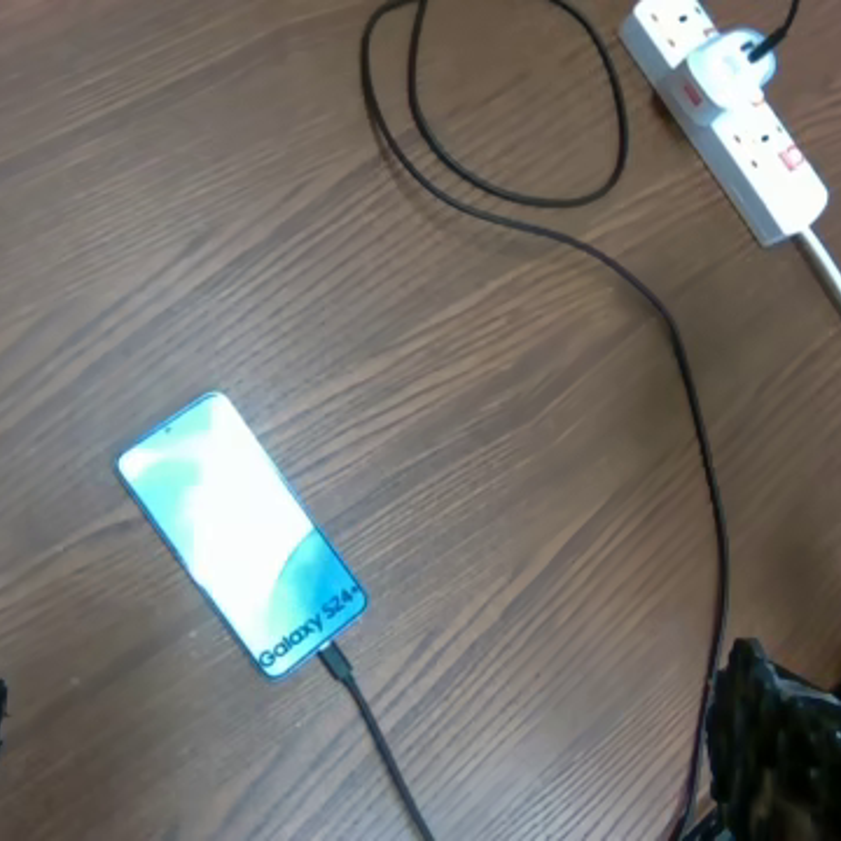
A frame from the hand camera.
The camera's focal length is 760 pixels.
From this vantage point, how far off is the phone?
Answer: 44.2 centimeters
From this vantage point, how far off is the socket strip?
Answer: 55.9 centimeters
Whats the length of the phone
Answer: 15.7 centimeters
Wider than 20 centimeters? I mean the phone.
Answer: no
